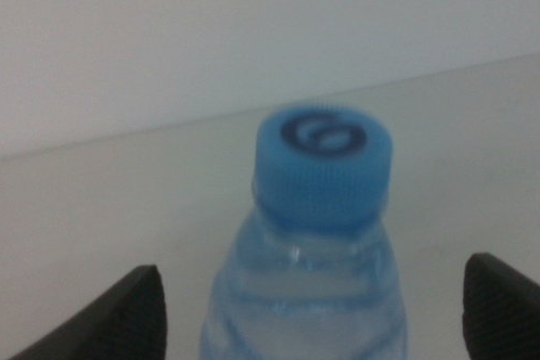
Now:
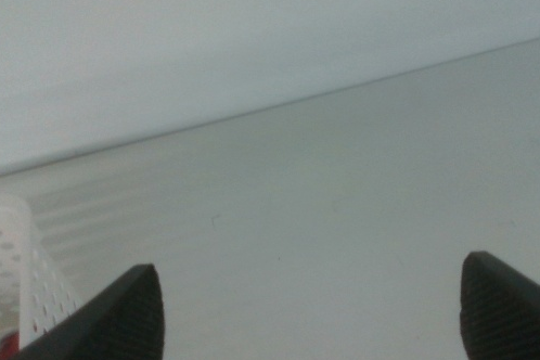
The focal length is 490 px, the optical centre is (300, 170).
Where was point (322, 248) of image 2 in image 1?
hidden
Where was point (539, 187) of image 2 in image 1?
[438, 202]
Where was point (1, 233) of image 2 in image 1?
out of view
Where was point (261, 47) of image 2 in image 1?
[55, 33]
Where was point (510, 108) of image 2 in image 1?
[387, 132]
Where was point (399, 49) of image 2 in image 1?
[251, 68]
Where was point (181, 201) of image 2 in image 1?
out of view
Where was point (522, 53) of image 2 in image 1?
[390, 88]
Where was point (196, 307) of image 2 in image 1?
out of view
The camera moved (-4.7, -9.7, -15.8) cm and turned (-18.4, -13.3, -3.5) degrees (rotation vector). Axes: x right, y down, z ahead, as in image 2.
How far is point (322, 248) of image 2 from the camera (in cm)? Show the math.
Same point in image 1: hidden, so can't triangulate
Depth ≈ 45.3 cm
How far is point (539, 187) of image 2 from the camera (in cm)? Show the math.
Same point in image 1: (438, 202)
Lens distortion: small
Without the rotation = (438, 202) rotated by (18.4, 13.3, 3.5) degrees = (582, 50)
Shift in y = 50 - 187 = -137 px
Pixels from centre = 50 - 170 = -120 px
Depth = (focal length * move down - pixels from centre * move ahead) / shift = (490 * (-9.7) - (-120) * (-15.8)) / (-137) = (-4753 - 1896) / (-137) = -6649 / (-137) = 48.5 cm
